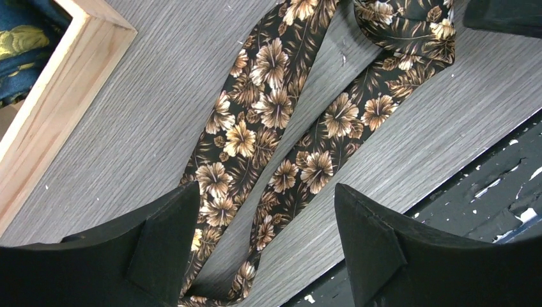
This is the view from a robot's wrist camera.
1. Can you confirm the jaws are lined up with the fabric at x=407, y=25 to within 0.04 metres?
Nope.
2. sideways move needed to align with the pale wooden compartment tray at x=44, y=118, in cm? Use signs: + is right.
-14
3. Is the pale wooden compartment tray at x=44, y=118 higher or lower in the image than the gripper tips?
Higher.
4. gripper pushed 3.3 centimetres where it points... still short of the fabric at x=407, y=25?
Yep.
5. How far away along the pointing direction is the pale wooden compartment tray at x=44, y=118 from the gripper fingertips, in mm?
49
